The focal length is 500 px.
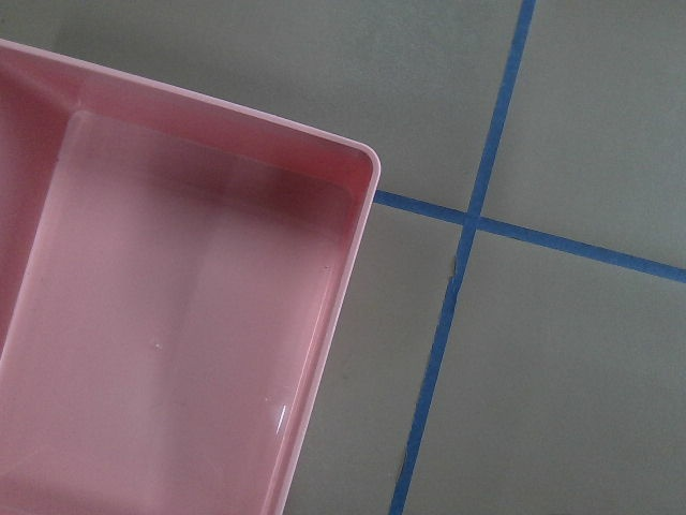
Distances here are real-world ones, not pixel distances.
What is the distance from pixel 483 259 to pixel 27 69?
333mm

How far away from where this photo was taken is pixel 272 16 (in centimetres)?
37.8

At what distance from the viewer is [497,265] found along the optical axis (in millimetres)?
380

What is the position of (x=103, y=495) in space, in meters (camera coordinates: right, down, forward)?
(-0.182, 0.180, 0.372)

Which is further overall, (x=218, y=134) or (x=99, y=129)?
(x=99, y=129)

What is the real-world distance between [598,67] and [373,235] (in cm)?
21.7

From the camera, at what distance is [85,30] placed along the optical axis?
376mm

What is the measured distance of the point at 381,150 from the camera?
37.9 centimetres

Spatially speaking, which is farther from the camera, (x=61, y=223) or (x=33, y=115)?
(x=61, y=223)

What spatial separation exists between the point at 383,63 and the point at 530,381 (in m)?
0.268

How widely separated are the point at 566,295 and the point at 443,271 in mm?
97

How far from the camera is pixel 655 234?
382 mm

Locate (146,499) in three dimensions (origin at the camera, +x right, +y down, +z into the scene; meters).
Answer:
(-0.149, 0.184, 0.373)

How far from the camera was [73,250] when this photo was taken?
14.66 inches

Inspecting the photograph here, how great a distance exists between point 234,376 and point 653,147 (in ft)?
1.203

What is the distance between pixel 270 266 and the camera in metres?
0.375

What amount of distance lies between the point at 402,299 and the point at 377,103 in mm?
151

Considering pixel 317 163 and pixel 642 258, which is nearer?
pixel 317 163

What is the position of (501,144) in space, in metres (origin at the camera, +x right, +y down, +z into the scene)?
(0.120, -0.086, 0.381)

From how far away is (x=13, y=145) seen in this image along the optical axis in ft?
1.082

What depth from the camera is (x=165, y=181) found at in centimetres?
37.4
